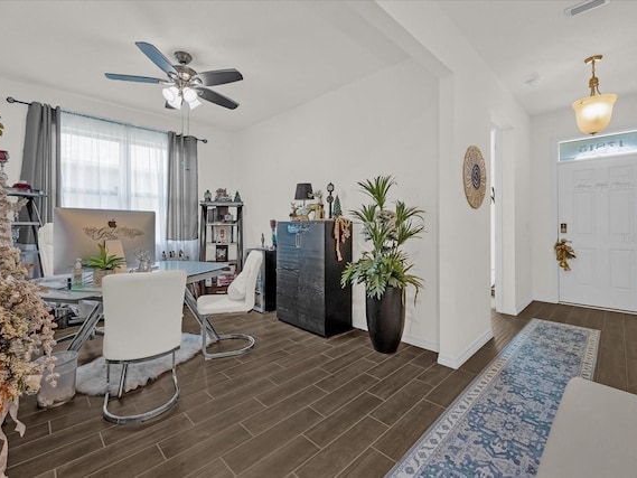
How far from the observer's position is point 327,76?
3.44 meters

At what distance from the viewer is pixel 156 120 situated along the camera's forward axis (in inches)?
178

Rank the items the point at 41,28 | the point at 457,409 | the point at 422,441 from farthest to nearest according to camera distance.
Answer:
the point at 41,28 > the point at 457,409 > the point at 422,441

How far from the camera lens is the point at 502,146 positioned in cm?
414

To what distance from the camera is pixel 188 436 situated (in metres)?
1.71

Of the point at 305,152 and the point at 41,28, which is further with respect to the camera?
the point at 305,152

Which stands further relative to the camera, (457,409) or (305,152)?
(305,152)

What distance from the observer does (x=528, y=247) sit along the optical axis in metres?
4.68

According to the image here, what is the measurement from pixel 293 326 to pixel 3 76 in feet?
14.2

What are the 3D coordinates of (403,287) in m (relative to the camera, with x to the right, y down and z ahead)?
(0.76, 0.43, 2.78)

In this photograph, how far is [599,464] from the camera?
0.97 metres

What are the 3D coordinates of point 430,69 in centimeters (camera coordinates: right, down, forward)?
(90, -137, 252)

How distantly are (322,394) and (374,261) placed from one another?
1.22 meters

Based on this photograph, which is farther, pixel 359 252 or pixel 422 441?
pixel 359 252

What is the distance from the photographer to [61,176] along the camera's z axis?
3623mm

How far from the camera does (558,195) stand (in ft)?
15.1

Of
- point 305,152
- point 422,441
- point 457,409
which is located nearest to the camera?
point 422,441

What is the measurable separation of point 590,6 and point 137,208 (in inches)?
202

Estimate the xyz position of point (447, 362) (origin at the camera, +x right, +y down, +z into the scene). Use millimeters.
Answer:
(1077, 1036, 2624)

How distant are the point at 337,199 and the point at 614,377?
2771mm

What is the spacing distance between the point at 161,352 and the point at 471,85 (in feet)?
10.9

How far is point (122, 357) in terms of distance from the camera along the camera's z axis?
5.93 feet

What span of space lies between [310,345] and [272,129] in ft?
10.7
